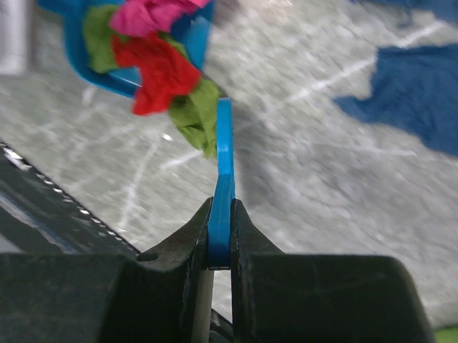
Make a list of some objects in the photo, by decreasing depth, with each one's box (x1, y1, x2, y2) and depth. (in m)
1. green cloth: [161, 34, 221, 158]; 0.238 m
2. green cloth: [82, 4, 127, 74]; 0.232 m
3. blue plastic basket: [39, 0, 235, 269]; 0.225 m
4. red cloth: [112, 32, 200, 116]; 0.216 m
5. blue cloth: [334, 44, 458, 156]; 0.208 m

